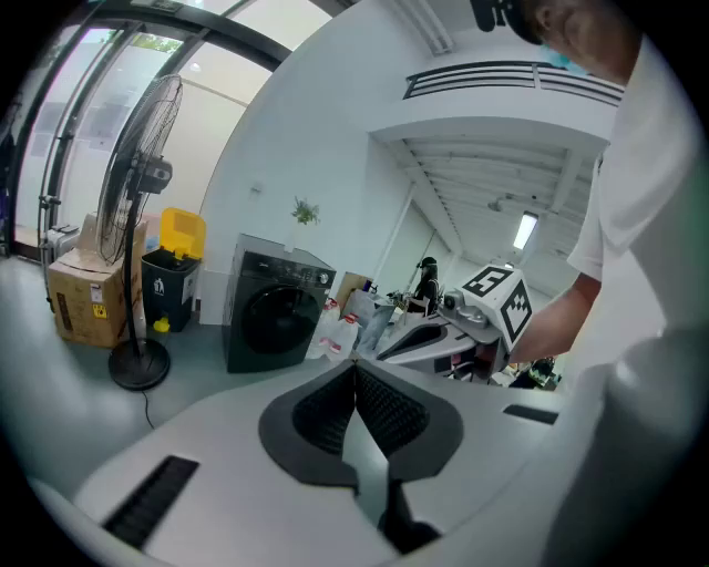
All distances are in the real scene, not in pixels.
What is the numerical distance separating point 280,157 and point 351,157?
2.603ft

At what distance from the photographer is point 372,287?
8.414ft

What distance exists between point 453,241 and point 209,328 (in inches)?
233.83

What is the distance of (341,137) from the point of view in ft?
4.674

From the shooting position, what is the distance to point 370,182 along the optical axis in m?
1.897

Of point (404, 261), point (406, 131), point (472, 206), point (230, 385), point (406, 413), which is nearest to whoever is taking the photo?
point (406, 413)

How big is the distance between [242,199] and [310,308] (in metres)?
1.041

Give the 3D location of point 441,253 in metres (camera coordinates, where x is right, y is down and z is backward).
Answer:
(2.752, -0.912, -4.907)

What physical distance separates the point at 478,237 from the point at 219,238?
5.073 metres

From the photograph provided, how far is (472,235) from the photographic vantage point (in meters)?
3.796

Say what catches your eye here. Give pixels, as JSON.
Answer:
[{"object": "yellow lid", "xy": [183, 233]}, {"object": "standing fan", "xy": [135, 220]}, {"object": "cardboard box", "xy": [79, 298]}]

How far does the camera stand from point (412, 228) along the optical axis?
10.576 ft

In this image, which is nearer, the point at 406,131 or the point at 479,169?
the point at 406,131

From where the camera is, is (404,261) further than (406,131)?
Yes

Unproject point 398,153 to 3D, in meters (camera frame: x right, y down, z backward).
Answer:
(0.584, -1.715, -1.872)

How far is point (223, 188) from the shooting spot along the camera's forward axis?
3.259ft

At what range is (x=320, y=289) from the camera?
1076 millimetres

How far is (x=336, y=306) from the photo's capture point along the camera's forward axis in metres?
1.726
